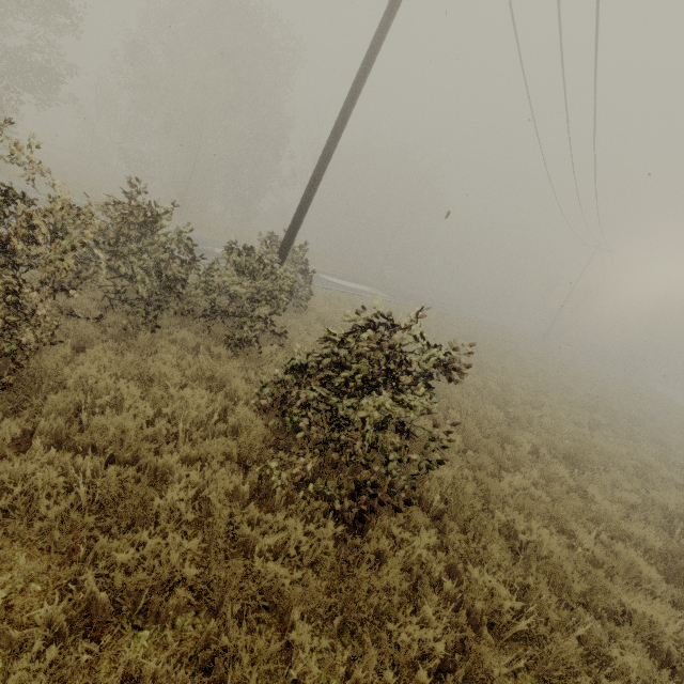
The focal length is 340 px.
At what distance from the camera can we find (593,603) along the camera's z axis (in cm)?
498

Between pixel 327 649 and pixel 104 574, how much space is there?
7.25 ft

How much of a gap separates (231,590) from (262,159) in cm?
3285

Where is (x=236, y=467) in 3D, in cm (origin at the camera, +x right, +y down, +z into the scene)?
(-145, 172, 470)

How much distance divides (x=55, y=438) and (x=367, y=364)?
13.1ft

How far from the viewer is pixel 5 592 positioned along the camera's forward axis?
2859 mm

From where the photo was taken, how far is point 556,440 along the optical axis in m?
9.77

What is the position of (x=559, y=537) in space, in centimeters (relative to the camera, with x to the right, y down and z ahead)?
(383, 343, 602)

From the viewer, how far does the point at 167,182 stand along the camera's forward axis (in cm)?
2539

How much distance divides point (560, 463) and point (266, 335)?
812cm

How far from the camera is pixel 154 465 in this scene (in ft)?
14.2

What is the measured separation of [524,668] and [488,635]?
2.10 ft

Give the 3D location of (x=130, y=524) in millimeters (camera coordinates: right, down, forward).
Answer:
(-2276, 1965, 3688)

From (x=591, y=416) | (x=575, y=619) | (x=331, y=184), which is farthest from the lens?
(x=331, y=184)

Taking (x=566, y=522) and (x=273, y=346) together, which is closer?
(x=566, y=522)

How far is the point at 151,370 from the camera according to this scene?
5.55 m

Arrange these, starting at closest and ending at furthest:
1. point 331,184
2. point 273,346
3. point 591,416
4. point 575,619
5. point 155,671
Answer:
point 155,671, point 575,619, point 273,346, point 591,416, point 331,184

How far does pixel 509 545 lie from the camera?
5410 millimetres

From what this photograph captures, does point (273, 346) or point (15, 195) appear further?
point (273, 346)

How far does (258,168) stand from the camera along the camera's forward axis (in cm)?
2997

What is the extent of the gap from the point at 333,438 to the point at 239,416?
1.58 metres

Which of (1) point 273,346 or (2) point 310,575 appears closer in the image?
(2) point 310,575
